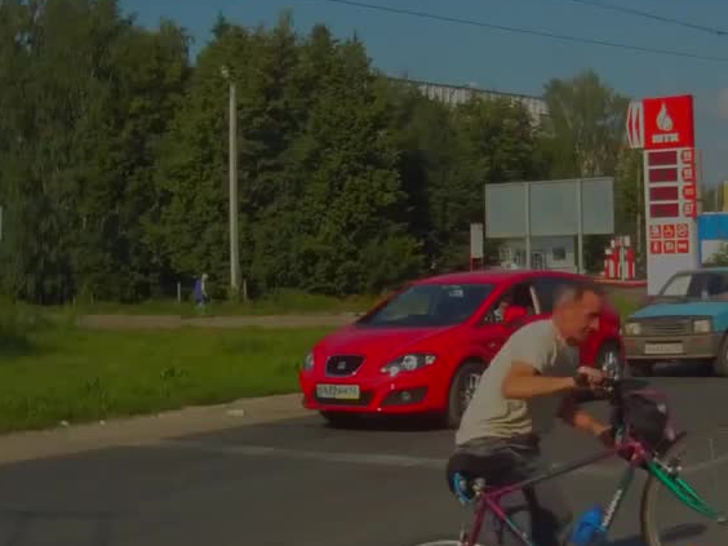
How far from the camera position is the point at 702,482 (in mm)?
6263

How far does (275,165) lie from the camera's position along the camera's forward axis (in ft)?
203

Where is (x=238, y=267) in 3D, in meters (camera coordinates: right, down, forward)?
(-4.79, -0.18, 55.10)

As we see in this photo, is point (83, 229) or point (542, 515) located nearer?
point (542, 515)

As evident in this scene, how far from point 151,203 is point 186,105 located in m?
4.70

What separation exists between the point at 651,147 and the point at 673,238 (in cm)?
266

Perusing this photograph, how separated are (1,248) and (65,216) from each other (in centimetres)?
298

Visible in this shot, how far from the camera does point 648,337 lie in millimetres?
21205

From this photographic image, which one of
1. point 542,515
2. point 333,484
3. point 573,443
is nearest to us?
point 542,515

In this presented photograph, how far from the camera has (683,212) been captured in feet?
127

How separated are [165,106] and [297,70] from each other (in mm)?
8239

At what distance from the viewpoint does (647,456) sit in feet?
19.7

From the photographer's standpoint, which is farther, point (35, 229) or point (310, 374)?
point (35, 229)

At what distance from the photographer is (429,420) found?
16241mm

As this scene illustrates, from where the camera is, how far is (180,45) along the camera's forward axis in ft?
229

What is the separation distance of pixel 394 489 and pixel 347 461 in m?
1.94

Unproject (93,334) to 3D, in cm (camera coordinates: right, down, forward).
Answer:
(-722, 169, 3886)

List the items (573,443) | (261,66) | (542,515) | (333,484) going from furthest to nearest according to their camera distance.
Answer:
(261,66) > (573,443) > (333,484) > (542,515)

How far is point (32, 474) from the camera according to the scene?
517 inches

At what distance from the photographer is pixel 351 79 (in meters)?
62.8

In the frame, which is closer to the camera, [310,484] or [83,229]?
[310,484]

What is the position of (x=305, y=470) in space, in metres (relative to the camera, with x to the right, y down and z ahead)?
(-0.52, 1.75, 12.56)

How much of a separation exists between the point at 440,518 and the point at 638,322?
12318 millimetres
